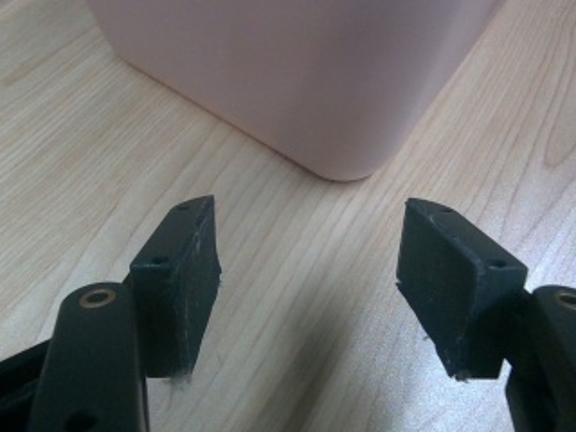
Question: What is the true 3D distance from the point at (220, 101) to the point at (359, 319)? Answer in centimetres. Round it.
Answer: Approx. 10 cm.

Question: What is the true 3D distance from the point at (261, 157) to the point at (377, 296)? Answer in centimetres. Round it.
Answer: Approx. 7 cm.

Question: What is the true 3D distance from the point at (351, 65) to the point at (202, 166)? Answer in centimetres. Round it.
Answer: Approx. 8 cm.

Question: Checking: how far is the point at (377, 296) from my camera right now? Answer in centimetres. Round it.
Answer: Approx. 14 cm.

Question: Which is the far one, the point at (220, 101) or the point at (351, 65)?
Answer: The point at (220, 101).

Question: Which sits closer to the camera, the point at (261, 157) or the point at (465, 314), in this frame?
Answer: The point at (465, 314).

